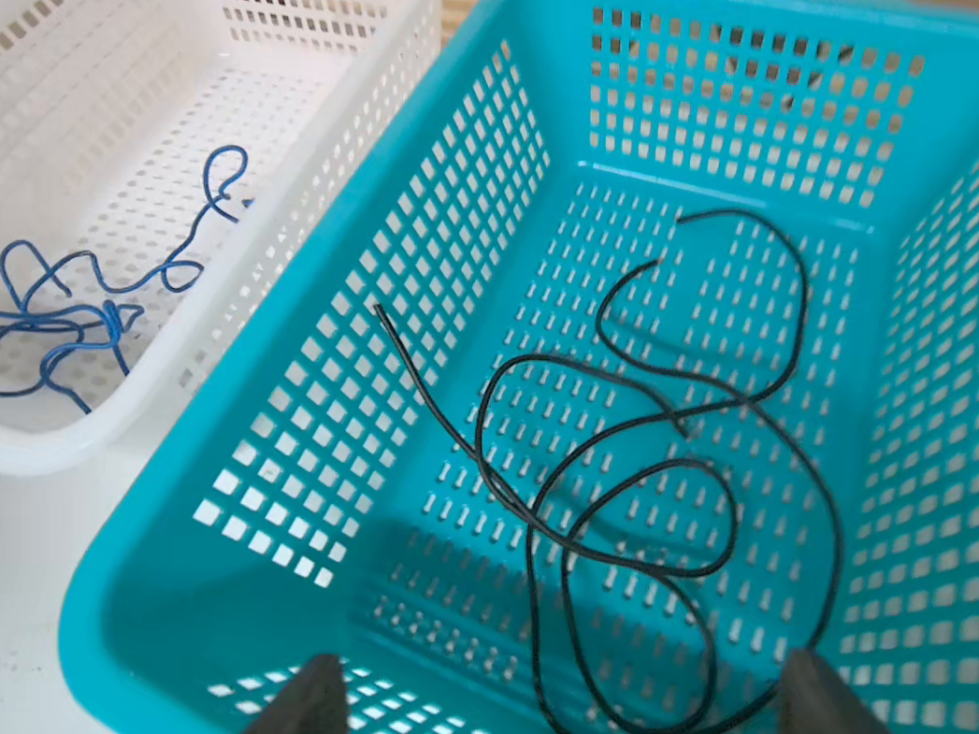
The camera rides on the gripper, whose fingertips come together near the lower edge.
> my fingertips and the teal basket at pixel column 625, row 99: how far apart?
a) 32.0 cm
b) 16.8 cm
a
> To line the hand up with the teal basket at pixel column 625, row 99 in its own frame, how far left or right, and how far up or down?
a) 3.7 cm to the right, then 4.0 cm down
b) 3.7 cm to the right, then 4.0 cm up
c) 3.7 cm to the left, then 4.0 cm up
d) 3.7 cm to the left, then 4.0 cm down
b
